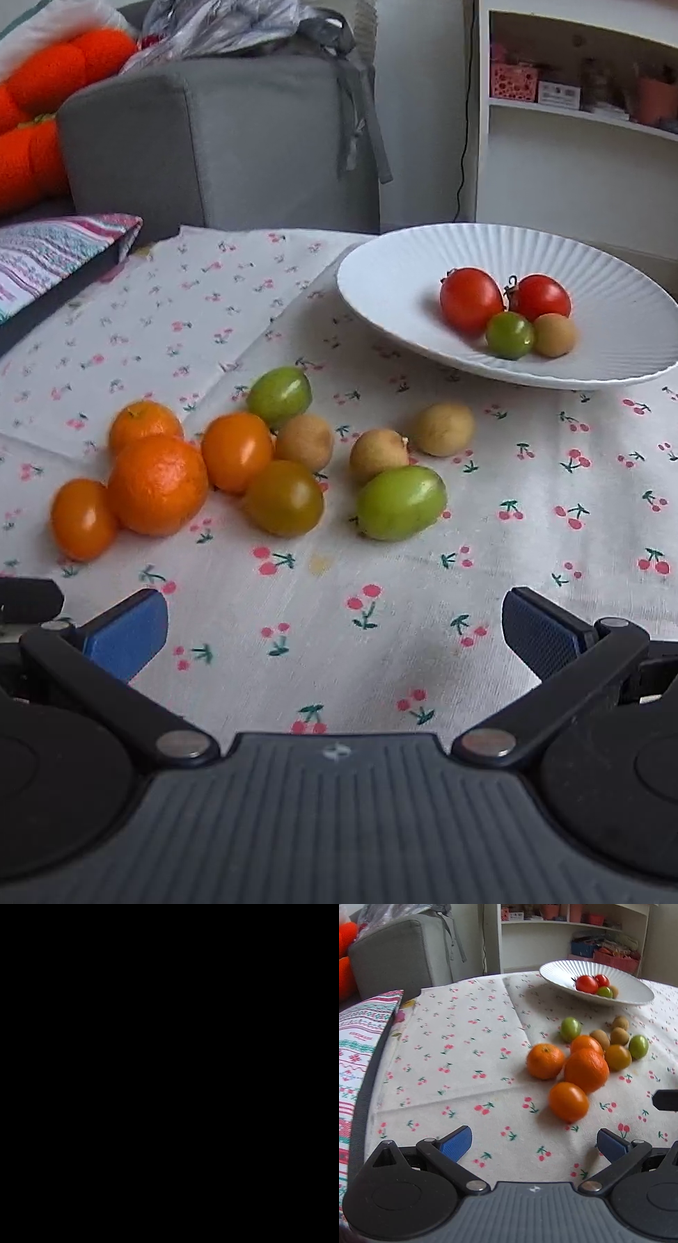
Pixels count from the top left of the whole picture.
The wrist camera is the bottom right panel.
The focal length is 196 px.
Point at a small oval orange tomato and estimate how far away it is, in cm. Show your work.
Location: (569, 1101)
Edges: (552, 1088), (583, 1116)
Apparent span = sqrt((583 - 552)**2 + (1116 - 1088)**2) = 42 px
True span ~ 3.5 cm
Distance from the camera = focal length * true span / apparent span = 196 * 3.5 / 42 = 16.3 cm
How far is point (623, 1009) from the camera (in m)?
0.313
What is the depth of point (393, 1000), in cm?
27.5
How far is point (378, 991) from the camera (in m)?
0.287
